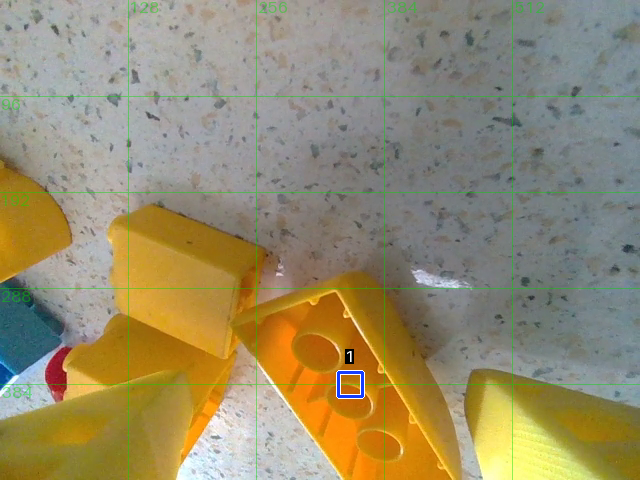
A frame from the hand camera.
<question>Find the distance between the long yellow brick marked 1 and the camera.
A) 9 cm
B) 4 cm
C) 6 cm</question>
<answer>A) 9 cm</answer>
